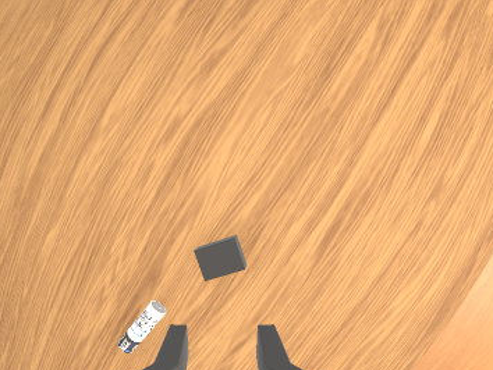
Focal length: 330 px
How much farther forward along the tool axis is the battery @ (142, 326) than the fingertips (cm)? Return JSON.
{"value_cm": 15.3}
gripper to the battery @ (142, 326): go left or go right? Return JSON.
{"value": "left"}
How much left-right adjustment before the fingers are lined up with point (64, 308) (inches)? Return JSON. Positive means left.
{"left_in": 7.1}
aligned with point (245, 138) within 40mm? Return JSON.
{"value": false}
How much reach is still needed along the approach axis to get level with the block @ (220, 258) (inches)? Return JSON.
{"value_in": 5.8}
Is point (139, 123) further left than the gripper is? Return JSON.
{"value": true}
